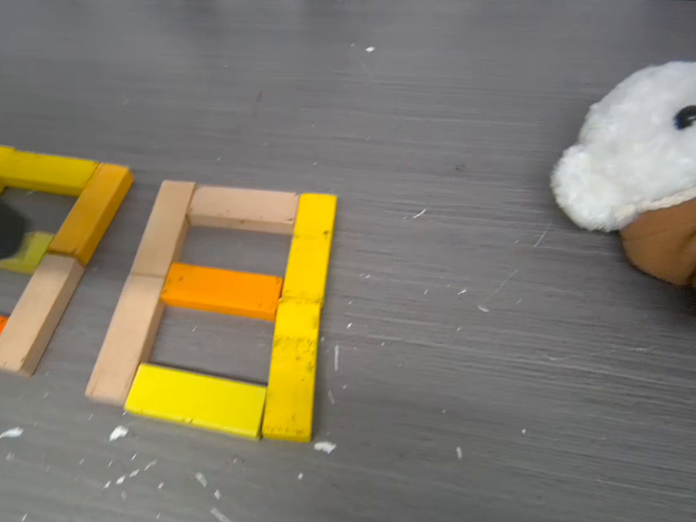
Which one is farther, camera-wise: pixel (400, 392) or pixel (276, 51)?
A. pixel (276, 51) B. pixel (400, 392)
A. pixel (276, 51)
Which one is farther, camera-wise: pixel (346, 127) or pixel (103, 404)?
A. pixel (346, 127) B. pixel (103, 404)
A. pixel (346, 127)
Which one is farther, camera-wise: pixel (73, 346) or pixel (113, 199)?
A. pixel (73, 346) B. pixel (113, 199)
B. pixel (113, 199)
Let me know the depth of pixel (65, 67).
A. 0.447m B. 0.703m
A. 0.447m
